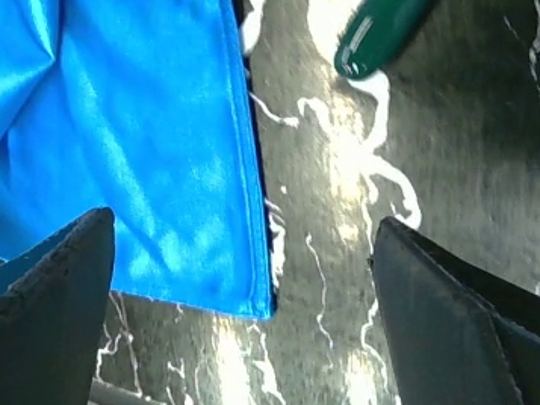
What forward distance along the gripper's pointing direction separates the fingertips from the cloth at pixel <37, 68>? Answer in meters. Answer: 0.107 meters.
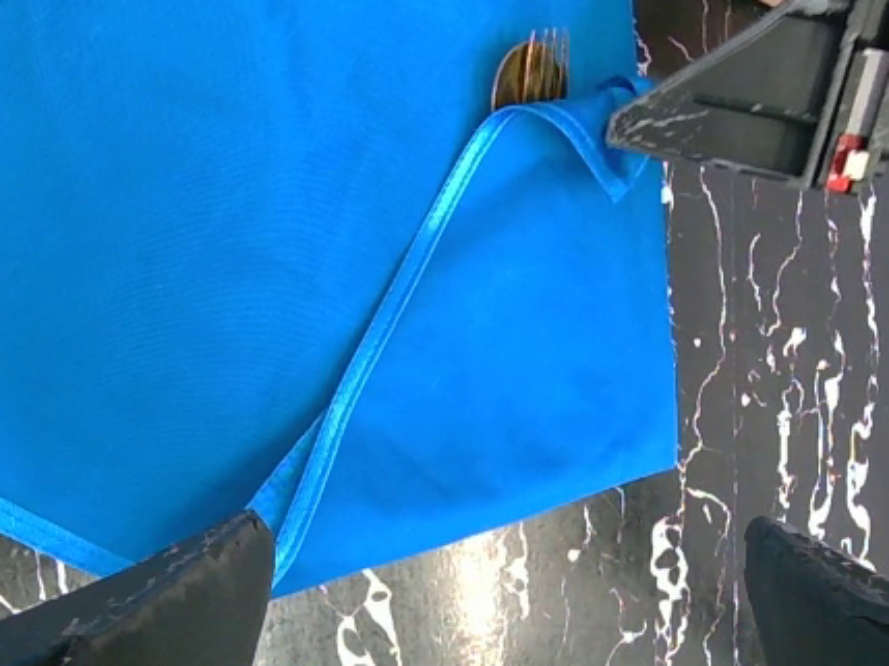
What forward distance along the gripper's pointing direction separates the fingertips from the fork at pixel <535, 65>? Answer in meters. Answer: 0.239 meters.
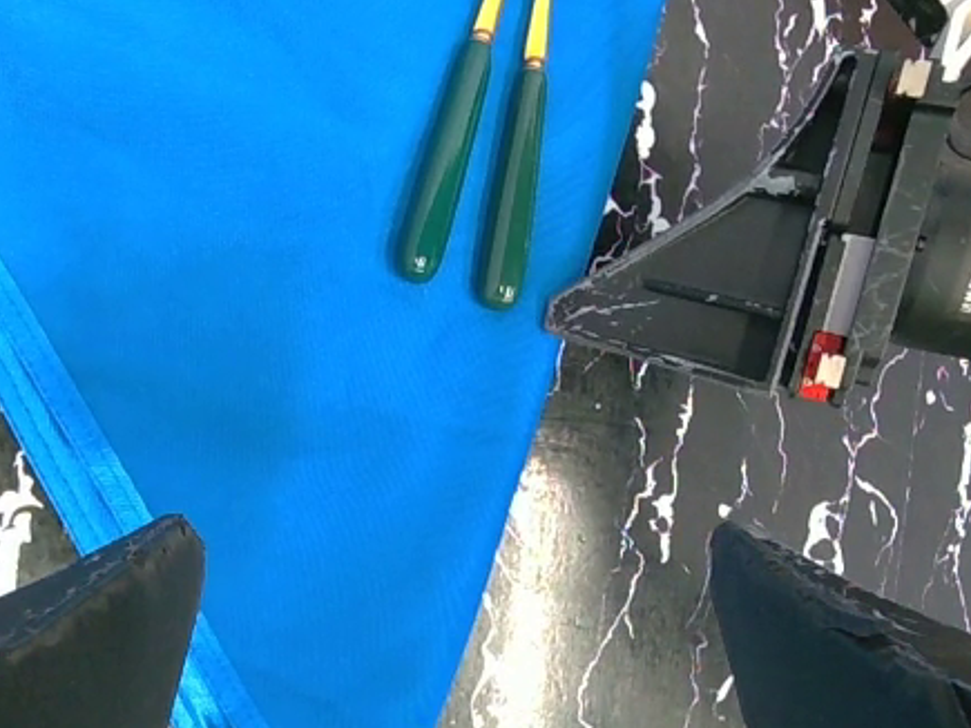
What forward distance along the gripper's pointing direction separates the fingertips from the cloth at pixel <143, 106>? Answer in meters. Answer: 0.147 meters.
